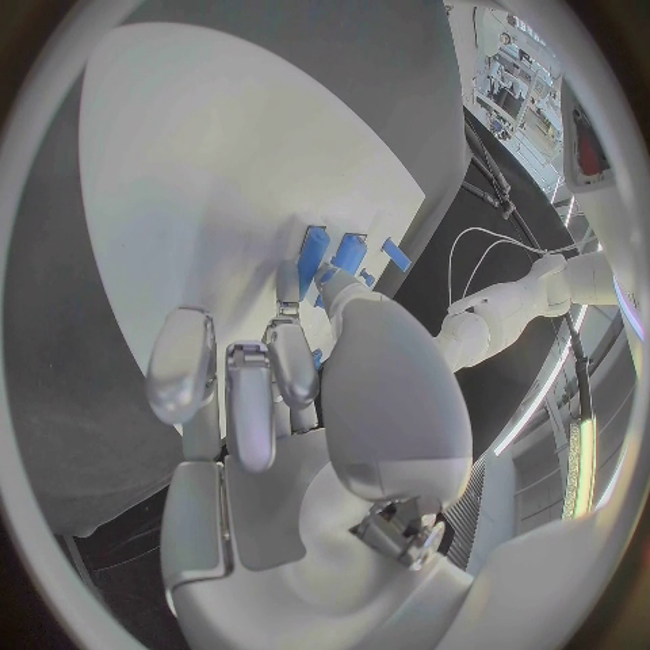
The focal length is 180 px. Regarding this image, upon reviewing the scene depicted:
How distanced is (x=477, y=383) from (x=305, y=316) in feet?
3.25

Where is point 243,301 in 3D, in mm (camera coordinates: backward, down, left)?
(-127, -13, 55)

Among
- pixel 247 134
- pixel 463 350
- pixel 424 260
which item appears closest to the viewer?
pixel 247 134

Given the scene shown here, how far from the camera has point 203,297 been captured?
0.10 m

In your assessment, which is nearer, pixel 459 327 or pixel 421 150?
pixel 421 150

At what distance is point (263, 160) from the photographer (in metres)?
0.07

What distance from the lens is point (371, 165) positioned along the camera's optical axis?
12.7cm

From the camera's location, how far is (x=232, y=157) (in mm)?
63

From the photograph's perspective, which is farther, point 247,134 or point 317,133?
point 317,133

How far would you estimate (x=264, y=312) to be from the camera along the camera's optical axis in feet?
0.51

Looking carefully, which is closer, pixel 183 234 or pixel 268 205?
pixel 183 234

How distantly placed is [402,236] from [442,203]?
24.4 cm

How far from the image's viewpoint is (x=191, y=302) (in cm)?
9.3

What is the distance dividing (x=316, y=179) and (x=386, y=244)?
0.520 ft

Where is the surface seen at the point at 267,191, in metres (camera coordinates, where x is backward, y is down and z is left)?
(-0.087, -0.057, 0.028)

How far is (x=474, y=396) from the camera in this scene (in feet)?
2.37

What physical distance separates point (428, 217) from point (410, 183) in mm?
232

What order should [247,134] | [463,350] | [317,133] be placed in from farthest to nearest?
[463,350] → [317,133] → [247,134]

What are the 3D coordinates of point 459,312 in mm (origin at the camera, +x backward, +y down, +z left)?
(-311, -19, -289)

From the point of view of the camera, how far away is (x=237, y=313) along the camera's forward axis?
130mm

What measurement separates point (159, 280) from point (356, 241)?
13.6 centimetres

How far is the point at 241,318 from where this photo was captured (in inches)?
5.40

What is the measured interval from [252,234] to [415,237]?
0.41m
